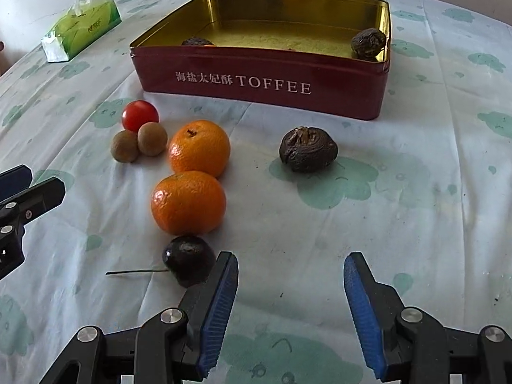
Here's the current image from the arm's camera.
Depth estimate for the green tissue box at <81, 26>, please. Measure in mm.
339 mm
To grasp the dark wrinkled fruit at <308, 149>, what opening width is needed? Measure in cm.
3.8 cm
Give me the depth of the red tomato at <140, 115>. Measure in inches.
8.0 in
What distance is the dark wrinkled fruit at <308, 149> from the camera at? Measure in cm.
17.9 cm
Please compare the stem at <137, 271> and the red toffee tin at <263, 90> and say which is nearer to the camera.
The stem
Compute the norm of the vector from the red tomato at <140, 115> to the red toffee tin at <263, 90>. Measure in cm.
10.1 cm
